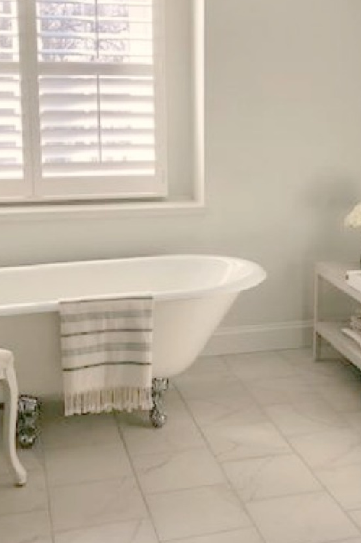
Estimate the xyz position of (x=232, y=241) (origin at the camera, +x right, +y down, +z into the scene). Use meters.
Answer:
(0.28, -0.16, 4.27)

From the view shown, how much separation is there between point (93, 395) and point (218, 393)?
2.47ft

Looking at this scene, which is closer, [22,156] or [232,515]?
[232,515]

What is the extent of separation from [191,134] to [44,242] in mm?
1011

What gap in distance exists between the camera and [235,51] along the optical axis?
4045 millimetres

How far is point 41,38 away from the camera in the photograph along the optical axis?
3.98 m

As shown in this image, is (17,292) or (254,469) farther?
(17,292)

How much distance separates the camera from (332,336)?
13.2 ft

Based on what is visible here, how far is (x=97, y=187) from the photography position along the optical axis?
418 centimetres

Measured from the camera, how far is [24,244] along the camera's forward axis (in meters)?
4.04

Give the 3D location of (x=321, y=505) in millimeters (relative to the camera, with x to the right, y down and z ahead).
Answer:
(495, 819, 2801)

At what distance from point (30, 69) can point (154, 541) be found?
2.45 metres

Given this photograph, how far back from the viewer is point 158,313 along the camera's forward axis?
3335mm

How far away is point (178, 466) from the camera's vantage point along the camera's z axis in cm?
313

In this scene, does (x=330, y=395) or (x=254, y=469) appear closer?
(x=254, y=469)

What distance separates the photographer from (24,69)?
3.99 meters

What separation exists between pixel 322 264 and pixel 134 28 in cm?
159

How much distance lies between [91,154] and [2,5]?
0.86 meters

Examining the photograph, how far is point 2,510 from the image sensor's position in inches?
112

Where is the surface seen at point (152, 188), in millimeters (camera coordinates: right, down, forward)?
(-149, -450, 4247)

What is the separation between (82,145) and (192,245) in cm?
79
